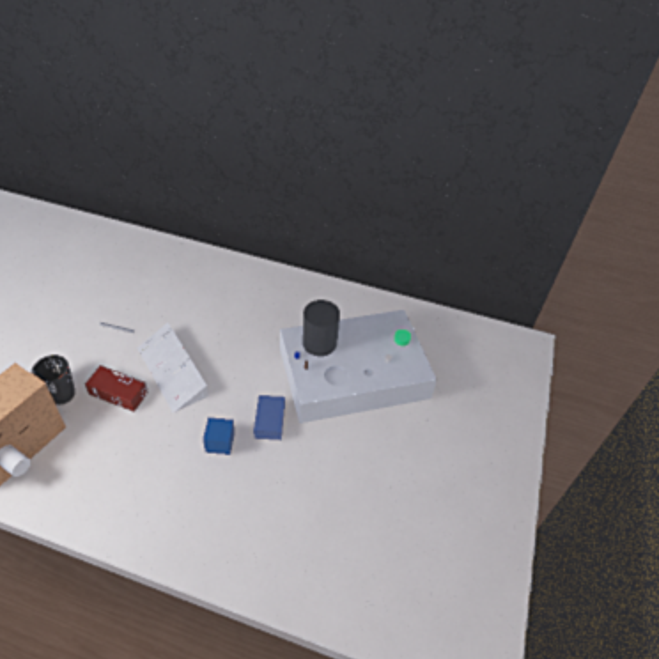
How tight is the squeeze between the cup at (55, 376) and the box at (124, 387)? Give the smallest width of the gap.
about 1.6 centimeters
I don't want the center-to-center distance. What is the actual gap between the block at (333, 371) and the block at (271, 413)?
about 1.3 centimeters
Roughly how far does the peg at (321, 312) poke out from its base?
about 6.2 centimeters
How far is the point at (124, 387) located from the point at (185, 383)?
about 7.8 centimeters
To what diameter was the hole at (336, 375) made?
about 3.3 centimeters
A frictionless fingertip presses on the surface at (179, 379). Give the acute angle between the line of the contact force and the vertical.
about 27 degrees
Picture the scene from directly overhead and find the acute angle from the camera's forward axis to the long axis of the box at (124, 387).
about 73 degrees
